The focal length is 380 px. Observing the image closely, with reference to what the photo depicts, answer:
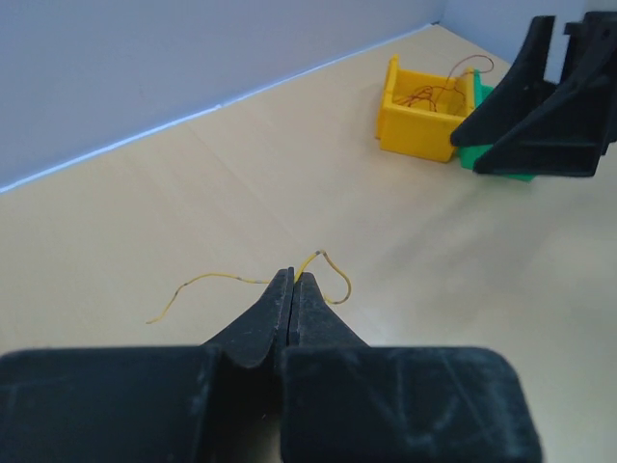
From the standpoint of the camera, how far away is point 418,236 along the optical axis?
462 millimetres

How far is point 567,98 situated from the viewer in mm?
254

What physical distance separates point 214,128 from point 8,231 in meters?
0.285

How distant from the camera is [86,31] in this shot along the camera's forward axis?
0.416 meters

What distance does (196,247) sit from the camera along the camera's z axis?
1.412 ft

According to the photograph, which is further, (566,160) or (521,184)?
(521,184)

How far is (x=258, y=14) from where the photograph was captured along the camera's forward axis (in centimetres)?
53.9

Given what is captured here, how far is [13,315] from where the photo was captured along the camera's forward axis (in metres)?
0.368

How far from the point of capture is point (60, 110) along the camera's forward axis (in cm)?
45.3

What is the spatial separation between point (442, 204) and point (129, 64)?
0.438 m

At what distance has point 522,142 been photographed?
27.5 centimetres

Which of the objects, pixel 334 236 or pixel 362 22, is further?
pixel 362 22

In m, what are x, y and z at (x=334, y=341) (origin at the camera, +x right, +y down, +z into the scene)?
(0.005, 0.022, 0.079)

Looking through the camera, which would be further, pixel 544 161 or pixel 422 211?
pixel 422 211

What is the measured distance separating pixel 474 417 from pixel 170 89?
585 mm

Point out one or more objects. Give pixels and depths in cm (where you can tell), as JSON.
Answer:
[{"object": "yellow bin", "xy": [409, 130], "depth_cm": 51.4}, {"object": "table", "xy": [194, 192], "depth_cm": 47.9}, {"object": "yellow wire", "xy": [348, 282]}]

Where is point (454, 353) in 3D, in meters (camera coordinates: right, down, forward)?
(0.013, 0.010, 0.033)

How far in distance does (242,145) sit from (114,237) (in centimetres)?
21.3
